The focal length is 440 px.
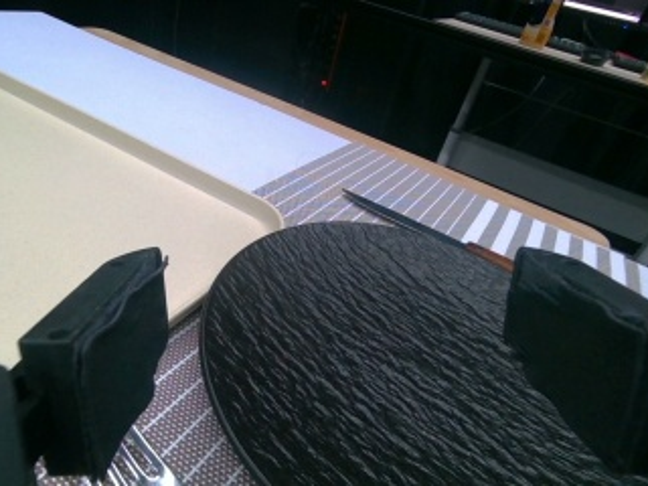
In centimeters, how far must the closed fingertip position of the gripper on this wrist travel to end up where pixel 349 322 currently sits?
12.3

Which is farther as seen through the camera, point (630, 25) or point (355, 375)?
point (630, 25)

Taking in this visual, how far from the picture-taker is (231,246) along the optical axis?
0.891 ft

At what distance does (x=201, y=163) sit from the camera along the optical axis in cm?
35.5

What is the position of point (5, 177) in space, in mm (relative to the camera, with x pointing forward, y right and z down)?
(267, -204, -42)

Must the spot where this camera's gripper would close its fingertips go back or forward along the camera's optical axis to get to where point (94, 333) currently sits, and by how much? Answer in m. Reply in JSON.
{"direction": "back", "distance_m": 0.050}

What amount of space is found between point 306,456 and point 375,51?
176.2cm

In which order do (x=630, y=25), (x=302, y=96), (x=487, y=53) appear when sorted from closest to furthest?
(x=487, y=53)
(x=630, y=25)
(x=302, y=96)

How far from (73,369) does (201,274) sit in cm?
18.8

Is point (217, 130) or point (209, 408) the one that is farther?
point (217, 130)

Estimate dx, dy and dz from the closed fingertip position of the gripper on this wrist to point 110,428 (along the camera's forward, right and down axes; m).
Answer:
(-0.045, -0.036, 0.023)

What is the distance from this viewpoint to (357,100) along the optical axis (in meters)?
1.81

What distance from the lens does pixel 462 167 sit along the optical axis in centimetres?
171.4

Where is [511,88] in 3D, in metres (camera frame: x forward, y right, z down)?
(1.560, 0.645, -0.537)

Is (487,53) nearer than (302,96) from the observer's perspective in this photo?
Yes

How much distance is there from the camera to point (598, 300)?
75 mm

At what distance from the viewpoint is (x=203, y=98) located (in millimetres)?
482

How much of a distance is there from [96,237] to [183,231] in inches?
1.99

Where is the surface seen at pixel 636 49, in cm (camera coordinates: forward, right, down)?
(136.1, 92.8, -57.6)

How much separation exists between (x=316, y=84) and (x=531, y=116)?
0.85 m

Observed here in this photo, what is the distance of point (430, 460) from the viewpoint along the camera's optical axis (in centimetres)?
17.7

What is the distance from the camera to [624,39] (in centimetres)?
136.3

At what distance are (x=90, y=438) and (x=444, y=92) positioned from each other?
68.30 inches

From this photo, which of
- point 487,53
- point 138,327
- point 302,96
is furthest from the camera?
point 302,96

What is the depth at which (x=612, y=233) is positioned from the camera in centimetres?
160.8

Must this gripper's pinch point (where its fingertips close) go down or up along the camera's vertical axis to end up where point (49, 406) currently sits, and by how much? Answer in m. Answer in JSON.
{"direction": "down", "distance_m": 0.017}

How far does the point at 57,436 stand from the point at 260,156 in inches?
13.67
